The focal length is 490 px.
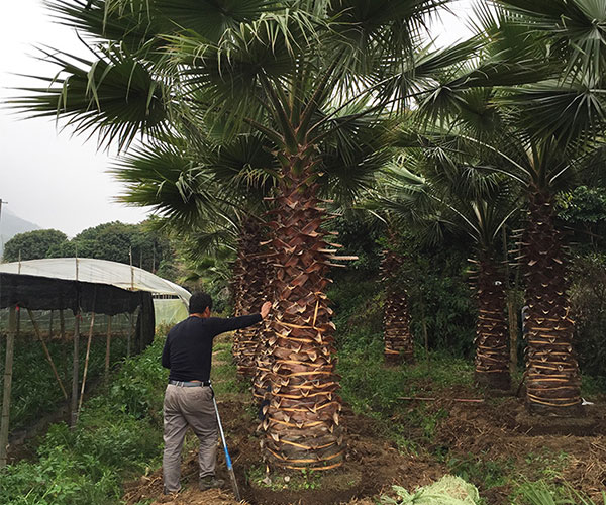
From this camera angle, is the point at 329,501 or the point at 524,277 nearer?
the point at 329,501

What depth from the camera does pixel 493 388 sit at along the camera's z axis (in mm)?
8648

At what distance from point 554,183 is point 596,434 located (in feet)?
10.9

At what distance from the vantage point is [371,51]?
4.62m

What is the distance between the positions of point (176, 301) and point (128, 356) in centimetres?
1745

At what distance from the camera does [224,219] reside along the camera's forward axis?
1025 centimetres

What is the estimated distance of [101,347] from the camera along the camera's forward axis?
1295 cm

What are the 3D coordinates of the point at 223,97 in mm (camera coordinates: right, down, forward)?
(-676, -1323, 4156)

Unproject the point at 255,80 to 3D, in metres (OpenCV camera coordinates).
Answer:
(-0.41, -1.47, 4.16)

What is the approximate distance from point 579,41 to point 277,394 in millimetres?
3893

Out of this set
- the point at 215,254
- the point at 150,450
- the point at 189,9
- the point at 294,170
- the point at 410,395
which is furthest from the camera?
the point at 215,254

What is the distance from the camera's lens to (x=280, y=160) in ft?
15.9

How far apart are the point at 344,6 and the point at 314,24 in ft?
1.05

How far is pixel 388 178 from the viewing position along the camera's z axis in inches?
383

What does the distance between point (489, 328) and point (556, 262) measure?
8.69ft

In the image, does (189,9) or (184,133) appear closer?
(189,9)

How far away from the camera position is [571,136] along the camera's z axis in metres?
5.35

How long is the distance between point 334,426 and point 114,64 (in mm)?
3672

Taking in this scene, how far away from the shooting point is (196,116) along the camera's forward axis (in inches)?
233

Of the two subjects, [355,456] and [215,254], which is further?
[215,254]

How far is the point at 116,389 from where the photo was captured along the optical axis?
7.70 m

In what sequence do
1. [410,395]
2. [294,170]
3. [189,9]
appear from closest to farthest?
1. [189,9]
2. [294,170]
3. [410,395]

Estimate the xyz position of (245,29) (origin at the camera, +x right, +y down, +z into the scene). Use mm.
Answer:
(-441, -1720, 3762)
